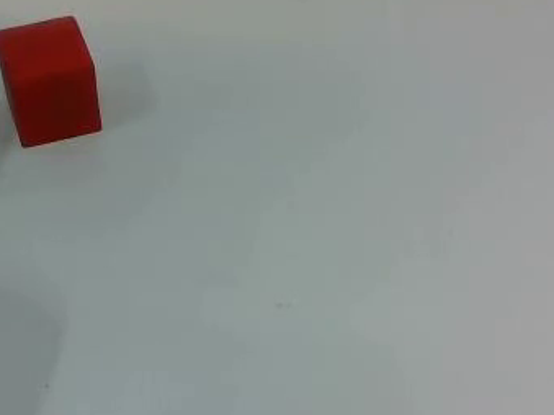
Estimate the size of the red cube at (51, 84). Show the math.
Real span ≈ 6.8 cm
Endpoints: (37, 21), (64, 139)
Span in the image = √((64 - 37)² + (139 - 21)²) = 121 px
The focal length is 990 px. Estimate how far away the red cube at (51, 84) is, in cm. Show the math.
Distance = focal length × real span / span in the image = 990 × 6.8 / 121 = 55.6 cm
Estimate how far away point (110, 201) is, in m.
0.55
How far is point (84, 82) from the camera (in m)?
0.56
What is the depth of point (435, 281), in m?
0.50
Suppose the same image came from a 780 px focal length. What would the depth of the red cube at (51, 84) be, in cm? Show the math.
Distance = focal length × real span / span in the image = 780 × 6.8 / 121 = 43.8 cm
